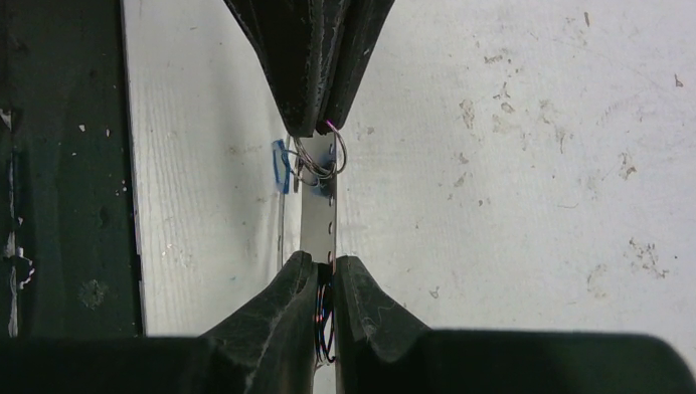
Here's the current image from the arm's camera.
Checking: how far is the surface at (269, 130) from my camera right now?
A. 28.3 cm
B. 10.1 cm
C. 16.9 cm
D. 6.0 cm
A
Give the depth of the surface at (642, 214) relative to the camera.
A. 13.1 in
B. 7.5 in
A
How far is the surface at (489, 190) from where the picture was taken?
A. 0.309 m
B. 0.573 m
A
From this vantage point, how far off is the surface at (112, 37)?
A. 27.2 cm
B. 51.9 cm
A
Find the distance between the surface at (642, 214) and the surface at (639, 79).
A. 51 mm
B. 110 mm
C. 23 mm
B
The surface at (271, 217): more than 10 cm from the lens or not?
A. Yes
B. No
A
